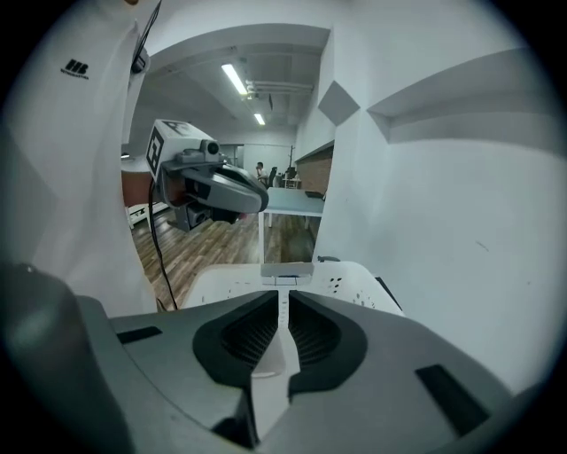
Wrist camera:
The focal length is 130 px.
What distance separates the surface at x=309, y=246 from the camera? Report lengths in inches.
82.5 inches
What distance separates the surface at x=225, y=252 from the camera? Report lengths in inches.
68.5 inches
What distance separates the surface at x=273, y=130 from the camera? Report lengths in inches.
161.3 inches
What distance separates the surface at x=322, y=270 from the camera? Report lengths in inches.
8.0 inches
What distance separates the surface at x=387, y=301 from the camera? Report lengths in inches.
5.4 inches
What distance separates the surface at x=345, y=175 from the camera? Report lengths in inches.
30.2 inches
